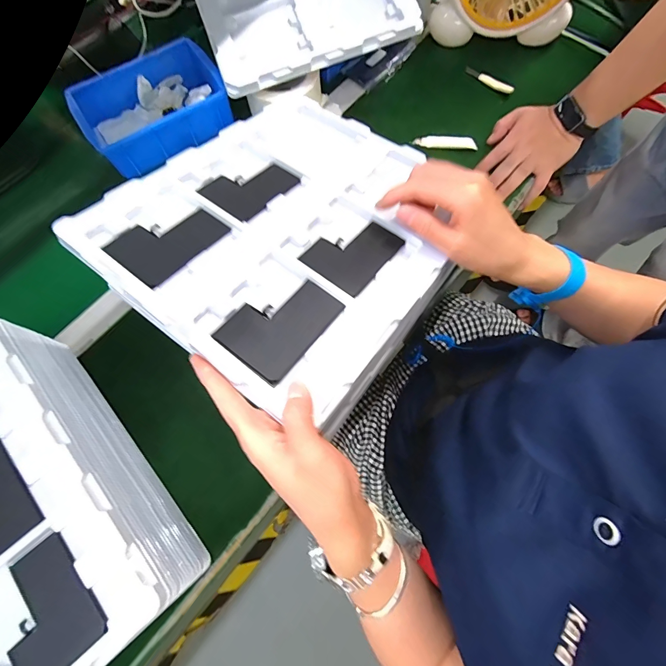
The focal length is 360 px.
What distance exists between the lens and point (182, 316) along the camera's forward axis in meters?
0.278

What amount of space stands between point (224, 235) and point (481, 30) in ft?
1.870

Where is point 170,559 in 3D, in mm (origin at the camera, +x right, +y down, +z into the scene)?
(-143, 199, 312)

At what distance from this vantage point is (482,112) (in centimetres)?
58.2

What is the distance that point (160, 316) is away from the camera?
0.906 feet

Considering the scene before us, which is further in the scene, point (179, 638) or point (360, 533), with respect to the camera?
point (179, 638)

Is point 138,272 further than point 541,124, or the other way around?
point 541,124

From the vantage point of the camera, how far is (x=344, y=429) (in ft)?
1.890

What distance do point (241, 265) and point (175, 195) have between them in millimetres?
108

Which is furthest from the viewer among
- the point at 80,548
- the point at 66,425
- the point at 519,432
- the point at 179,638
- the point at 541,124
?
the point at 179,638

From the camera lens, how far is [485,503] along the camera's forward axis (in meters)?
0.255

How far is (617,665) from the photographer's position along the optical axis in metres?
0.163

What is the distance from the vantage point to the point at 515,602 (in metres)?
0.211

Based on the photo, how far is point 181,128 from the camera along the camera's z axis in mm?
505

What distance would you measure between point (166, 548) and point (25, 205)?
58.0cm

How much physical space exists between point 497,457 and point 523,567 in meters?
0.069

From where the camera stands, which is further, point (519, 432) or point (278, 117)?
point (278, 117)

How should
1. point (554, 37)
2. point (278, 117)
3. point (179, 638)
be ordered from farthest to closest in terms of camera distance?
point (179, 638), point (554, 37), point (278, 117)

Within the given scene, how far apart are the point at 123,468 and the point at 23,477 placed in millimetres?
76

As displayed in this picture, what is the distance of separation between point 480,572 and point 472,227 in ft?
0.832

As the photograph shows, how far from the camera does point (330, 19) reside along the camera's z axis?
48.0 centimetres

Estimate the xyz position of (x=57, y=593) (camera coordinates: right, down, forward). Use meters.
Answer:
(-0.215, 0.204, 0.278)

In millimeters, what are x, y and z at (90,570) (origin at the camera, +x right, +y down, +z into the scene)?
(-191, 187, 280)
